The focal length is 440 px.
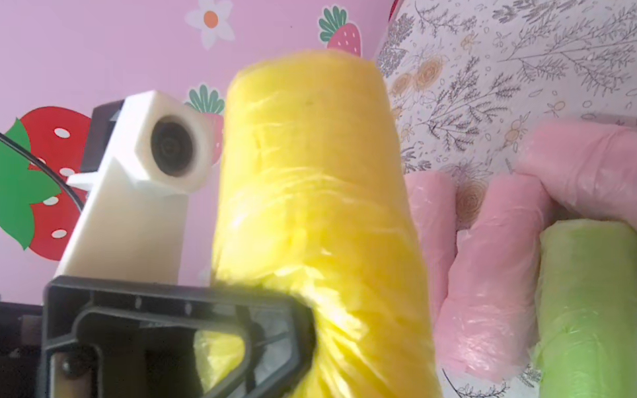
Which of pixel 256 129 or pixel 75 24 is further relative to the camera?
pixel 75 24

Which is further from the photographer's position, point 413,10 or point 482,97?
point 413,10

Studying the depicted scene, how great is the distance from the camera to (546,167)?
1.068ft

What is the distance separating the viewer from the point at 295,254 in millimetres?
101

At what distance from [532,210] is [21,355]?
1.032ft

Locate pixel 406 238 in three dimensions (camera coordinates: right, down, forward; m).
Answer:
(0.021, 0.009, 0.107)

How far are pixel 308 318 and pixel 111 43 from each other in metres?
0.53

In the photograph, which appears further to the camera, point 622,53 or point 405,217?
point 622,53

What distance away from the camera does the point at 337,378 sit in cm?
8.8

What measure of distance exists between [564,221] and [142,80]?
1.549 feet

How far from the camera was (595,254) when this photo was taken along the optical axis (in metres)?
0.28

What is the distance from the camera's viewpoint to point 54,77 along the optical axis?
19.61 inches

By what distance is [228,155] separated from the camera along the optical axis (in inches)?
5.10

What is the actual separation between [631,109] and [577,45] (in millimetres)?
85

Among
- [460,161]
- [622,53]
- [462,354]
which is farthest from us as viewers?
[460,161]

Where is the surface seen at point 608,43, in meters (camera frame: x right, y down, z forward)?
(0.235, -0.114, 0.378)

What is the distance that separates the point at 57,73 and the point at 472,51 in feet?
1.49

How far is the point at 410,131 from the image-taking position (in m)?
0.52

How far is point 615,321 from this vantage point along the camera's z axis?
25.6 centimetres

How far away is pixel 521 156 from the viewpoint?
1.137ft

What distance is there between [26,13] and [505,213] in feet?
1.66

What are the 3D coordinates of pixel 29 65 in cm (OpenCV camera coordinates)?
(-31.1, -13.1, 48.5)

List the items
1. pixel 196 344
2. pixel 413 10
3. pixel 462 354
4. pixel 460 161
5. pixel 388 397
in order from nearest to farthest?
pixel 388 397, pixel 196 344, pixel 462 354, pixel 460 161, pixel 413 10
